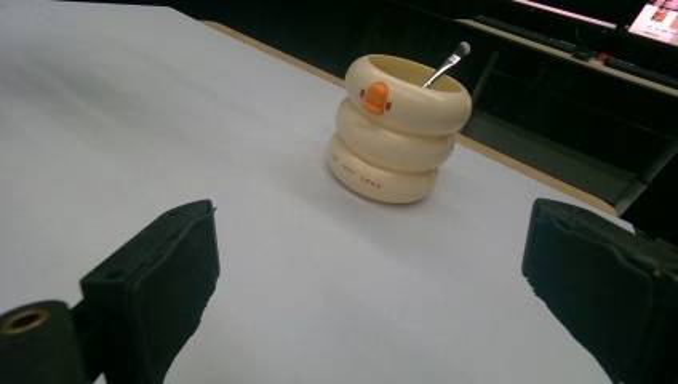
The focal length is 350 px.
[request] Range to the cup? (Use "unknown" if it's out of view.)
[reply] 25.2cm.
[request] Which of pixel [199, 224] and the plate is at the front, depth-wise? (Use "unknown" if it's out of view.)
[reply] unknown
